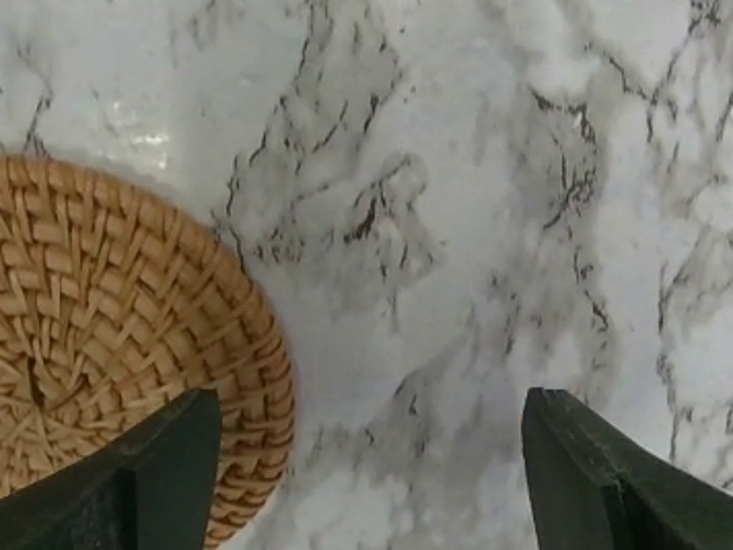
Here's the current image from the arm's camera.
**What's the camera's distance to the spot at pixel (301, 534)? Measure in centimetres. No need to be exact.**
19 centimetres

**The spot at pixel (190, 489) and the spot at pixel (17, 242): distance? Measure in centimetres. No need to be exact.**
6 centimetres

**What's the range from the camera to the spot at pixel (182, 410)? Measure in centimetres. No need to be exact.**
13 centimetres

**Camera-to-spot at pixel (268, 338) range? Measure in centimetres. No need to be exact.**
16 centimetres

**Need the closer of the spot at pixel (320, 192) and the spot at pixel (190, 489) to the camera.**
The spot at pixel (190, 489)

**If I'm looking through this camera, how far away is the spot at pixel (17, 242)? Measure in centimetres. No need to be exact.**
15 centimetres

**Depth estimate for the spot at pixel (97, 495), please. Measure in centimetres. No need to be exact.**
9 centimetres

